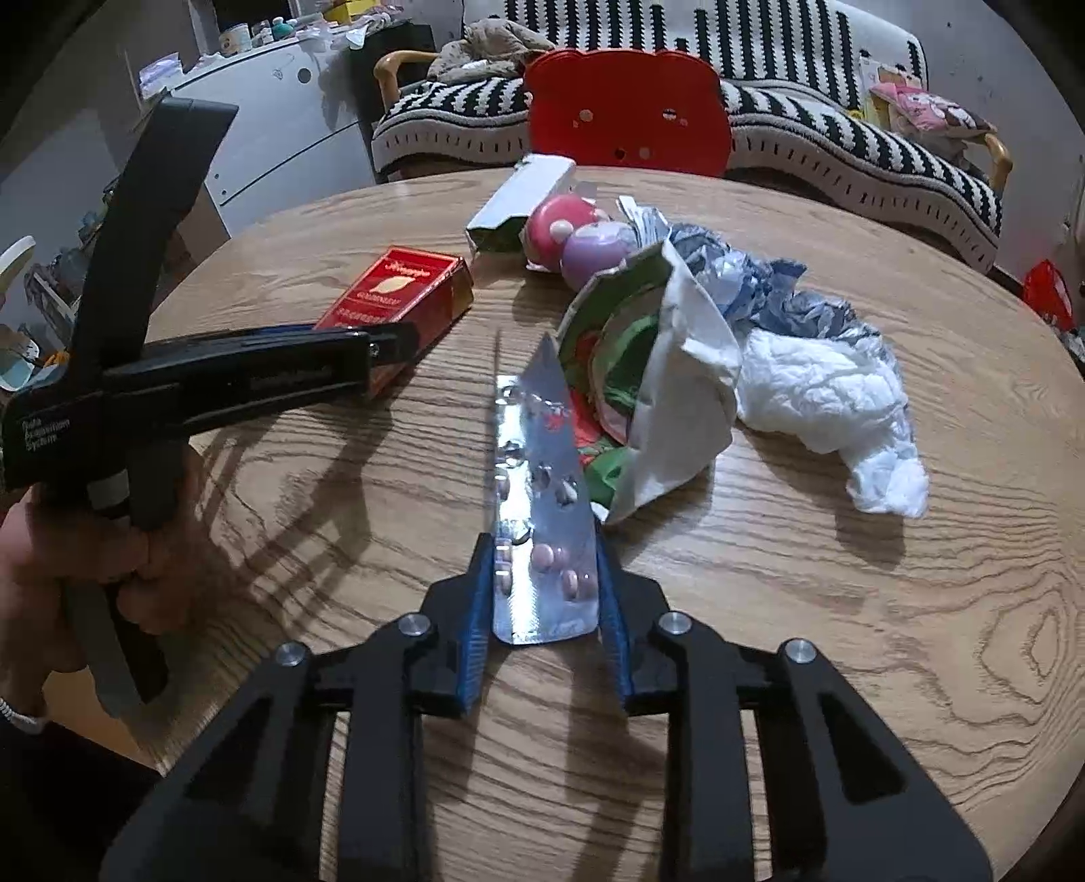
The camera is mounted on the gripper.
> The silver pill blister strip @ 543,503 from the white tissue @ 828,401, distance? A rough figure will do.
107 mm
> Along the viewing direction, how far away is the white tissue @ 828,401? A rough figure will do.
123 mm
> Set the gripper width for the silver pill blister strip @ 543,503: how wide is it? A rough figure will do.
30 mm
